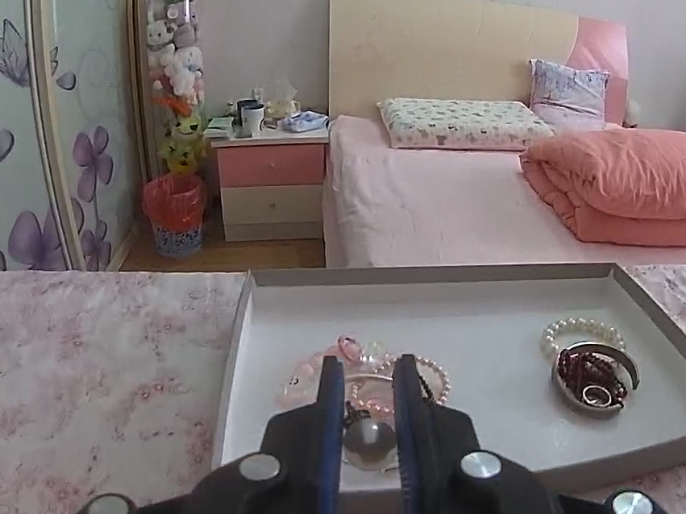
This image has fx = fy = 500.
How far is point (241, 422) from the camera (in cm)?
28.0
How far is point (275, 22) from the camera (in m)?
1.97
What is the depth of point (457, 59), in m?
2.06
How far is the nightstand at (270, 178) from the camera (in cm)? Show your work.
Real size ≈ 45.6 cm
Endpoints: (269, 129), (273, 239)
Size in the image = √((273 - 269)² + (239 - 129)²) = 110 px
Distance = focal length · real size / size in the image = 500 · 45.6 / 110 = 207.3 cm
